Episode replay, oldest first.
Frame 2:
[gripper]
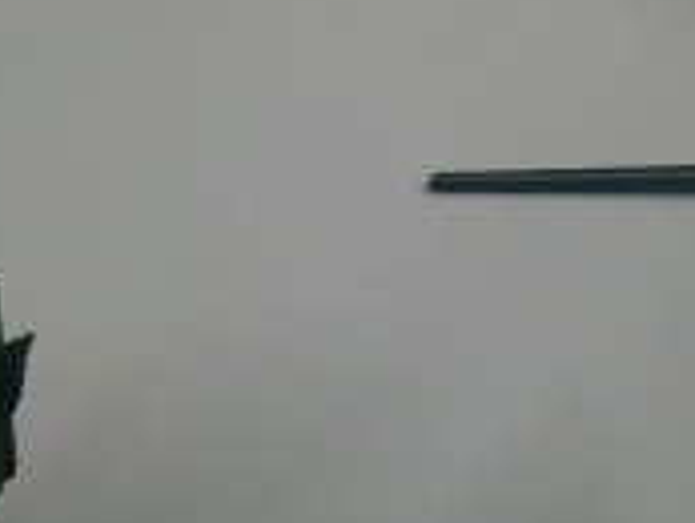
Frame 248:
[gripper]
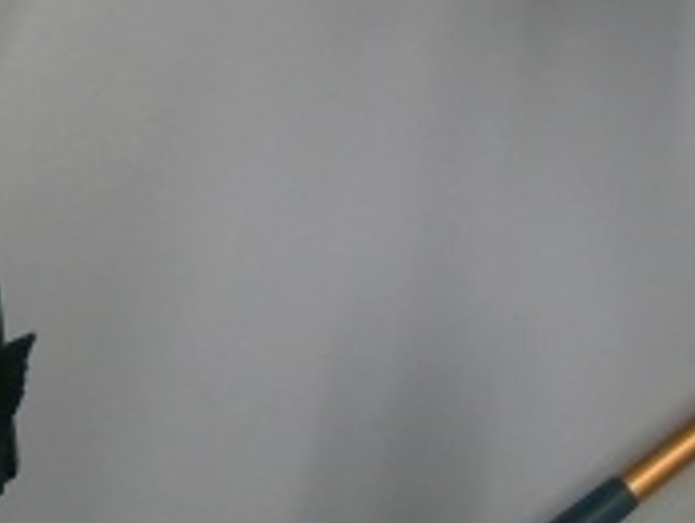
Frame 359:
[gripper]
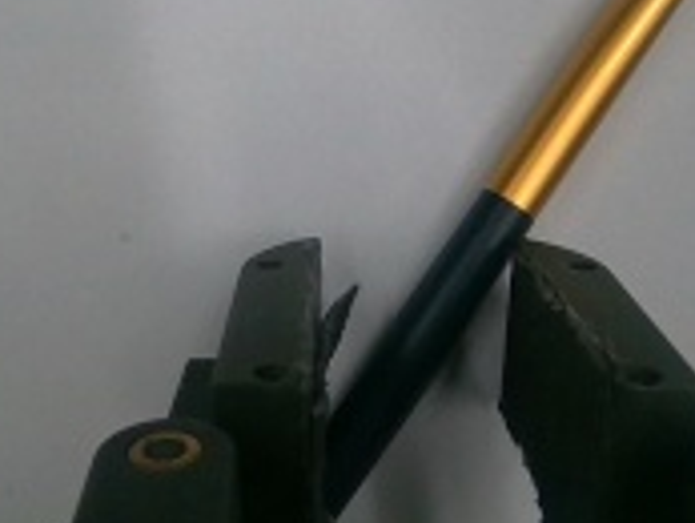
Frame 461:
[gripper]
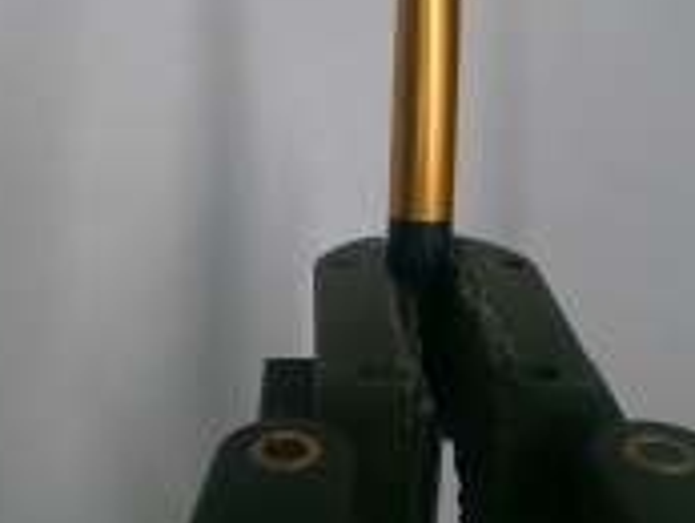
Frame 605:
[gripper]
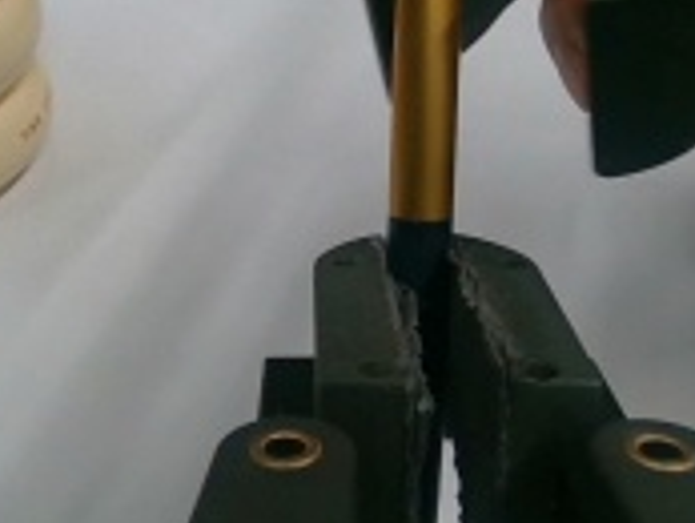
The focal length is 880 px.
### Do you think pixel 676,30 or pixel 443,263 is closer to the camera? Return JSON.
{"result": "pixel 443,263"}

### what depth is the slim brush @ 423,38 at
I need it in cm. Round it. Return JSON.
{"result_cm": 9}

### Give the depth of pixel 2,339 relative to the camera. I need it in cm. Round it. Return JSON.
{"result_cm": 25}

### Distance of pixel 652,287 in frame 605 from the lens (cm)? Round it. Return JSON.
{"result_cm": 30}

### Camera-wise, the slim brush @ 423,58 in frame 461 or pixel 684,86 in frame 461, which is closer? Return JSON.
{"result": "slim brush @ 423,58 in frame 461"}

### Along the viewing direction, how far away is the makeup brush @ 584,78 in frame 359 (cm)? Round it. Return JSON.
{"result_cm": 11}

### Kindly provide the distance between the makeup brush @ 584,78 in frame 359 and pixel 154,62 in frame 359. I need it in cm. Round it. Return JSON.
{"result_cm": 6}

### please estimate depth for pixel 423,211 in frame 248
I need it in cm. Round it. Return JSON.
{"result_cm": 20}

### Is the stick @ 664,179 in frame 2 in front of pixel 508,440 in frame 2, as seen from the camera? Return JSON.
{"result": false}

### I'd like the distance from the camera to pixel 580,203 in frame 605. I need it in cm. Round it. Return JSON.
{"result_cm": 33}

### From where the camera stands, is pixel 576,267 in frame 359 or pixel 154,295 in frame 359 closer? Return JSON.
{"result": "pixel 576,267 in frame 359"}

